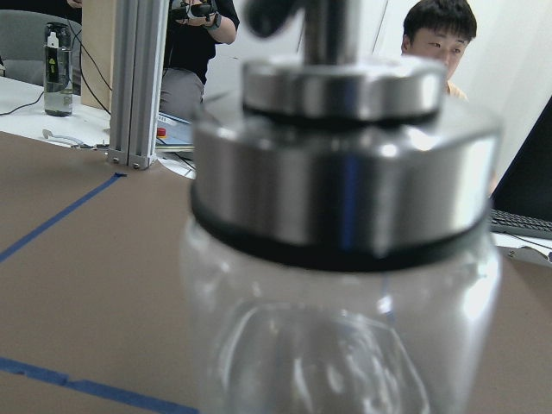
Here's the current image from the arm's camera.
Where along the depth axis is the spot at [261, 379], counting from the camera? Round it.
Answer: 25 centimetres
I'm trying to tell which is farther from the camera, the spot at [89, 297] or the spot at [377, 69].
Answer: the spot at [377, 69]
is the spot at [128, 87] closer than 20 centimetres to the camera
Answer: no
